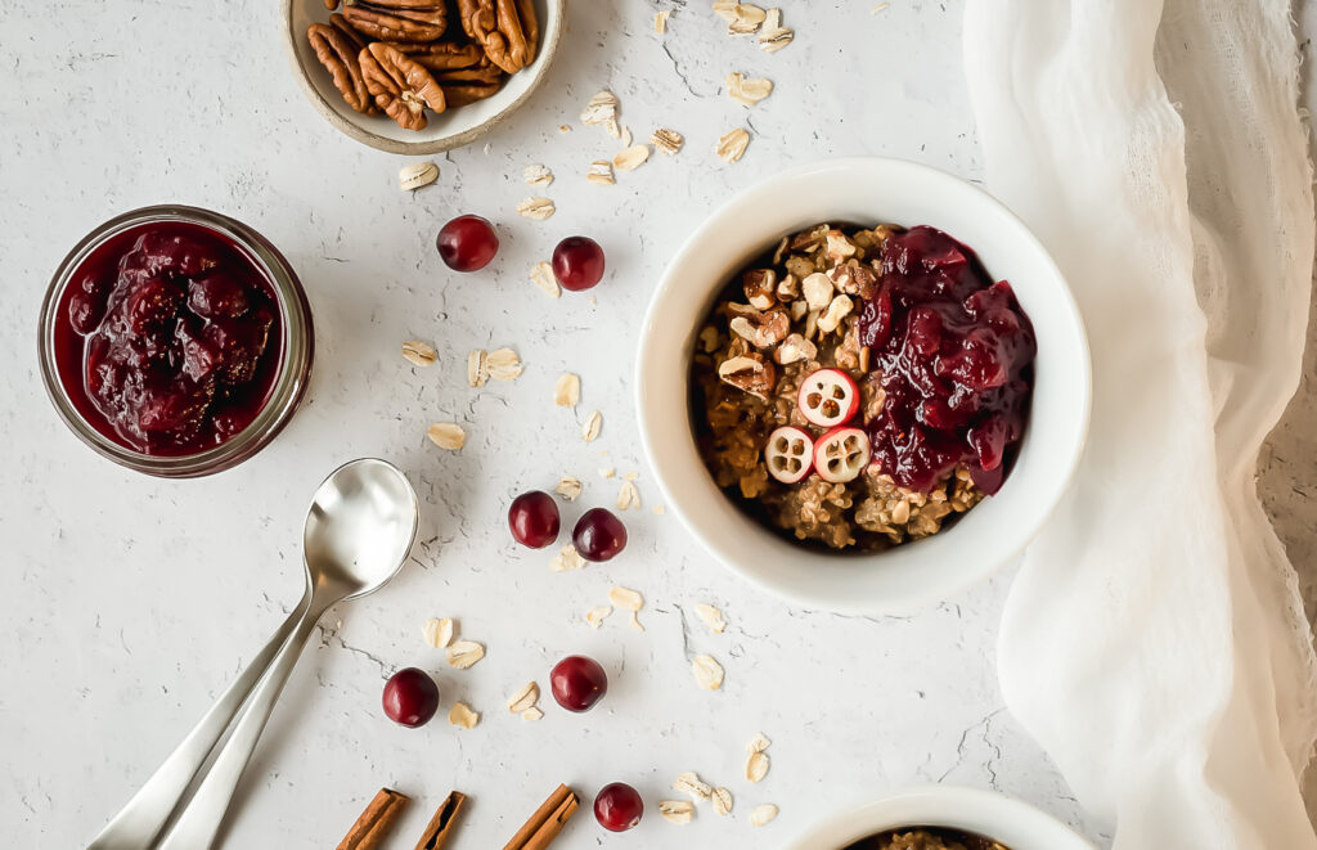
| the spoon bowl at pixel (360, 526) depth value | 47.7 centimetres |
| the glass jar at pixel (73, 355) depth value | 45.6 centimetres |
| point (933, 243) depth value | 41.6 centimetres |
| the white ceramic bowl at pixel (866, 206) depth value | 42.5 centimetres |
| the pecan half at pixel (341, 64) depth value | 46.2 centimetres |
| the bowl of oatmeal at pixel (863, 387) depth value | 42.3 centimetres |
